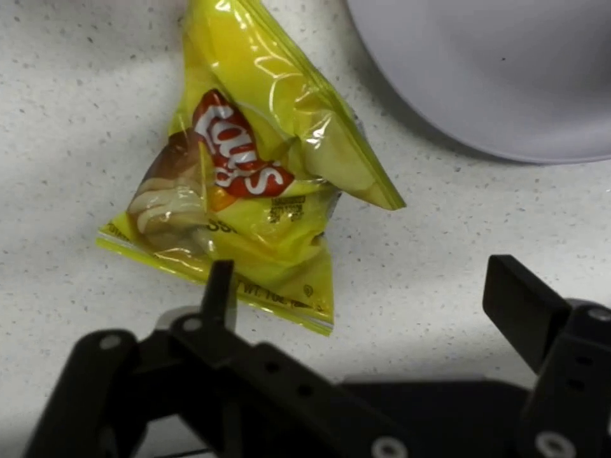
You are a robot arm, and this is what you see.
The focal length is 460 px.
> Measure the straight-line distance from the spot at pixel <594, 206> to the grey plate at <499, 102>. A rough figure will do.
The 3D distance between the spot at pixel <594, 206> and the grey plate at <499, 102> comes to 10 centimeters.
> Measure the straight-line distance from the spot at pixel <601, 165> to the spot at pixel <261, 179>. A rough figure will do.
The 3D distance between the spot at pixel <601, 165> and the spot at pixel <261, 179> comes to 20 centimeters.
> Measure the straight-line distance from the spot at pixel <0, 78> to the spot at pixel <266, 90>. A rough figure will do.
The 3D distance between the spot at pixel <0, 78> and the spot at pixel <266, 90> comes to 14 centimeters.
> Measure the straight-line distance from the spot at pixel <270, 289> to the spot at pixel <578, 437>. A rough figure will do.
The 3D distance between the spot at pixel <270, 289> and the spot at pixel <578, 437> comes to 16 centimeters.
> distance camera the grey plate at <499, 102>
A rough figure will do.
The range from the camera to the grey plate at <499, 102> is 24 centimeters.
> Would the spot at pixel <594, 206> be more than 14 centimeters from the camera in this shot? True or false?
true
